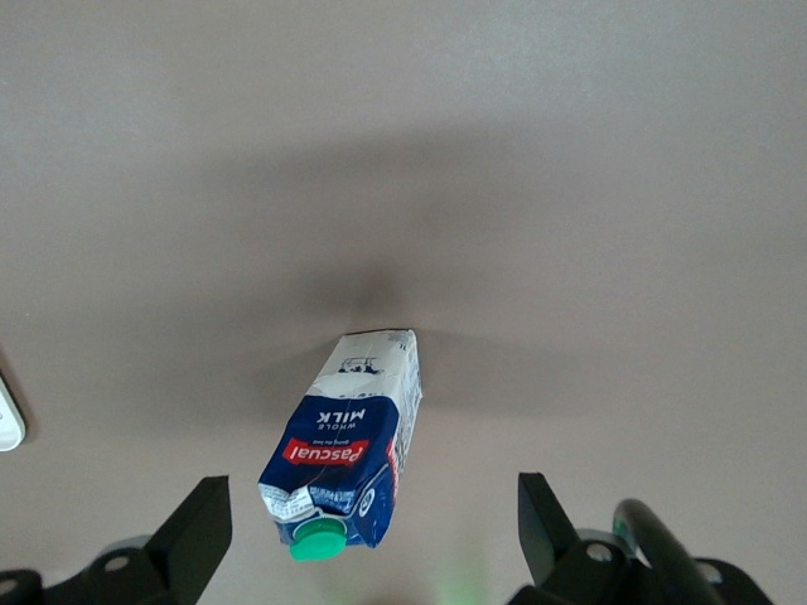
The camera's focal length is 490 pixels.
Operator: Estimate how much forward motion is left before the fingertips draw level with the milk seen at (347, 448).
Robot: 6in
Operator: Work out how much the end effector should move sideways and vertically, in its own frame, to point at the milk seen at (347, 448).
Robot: left: 1in, down: 2in
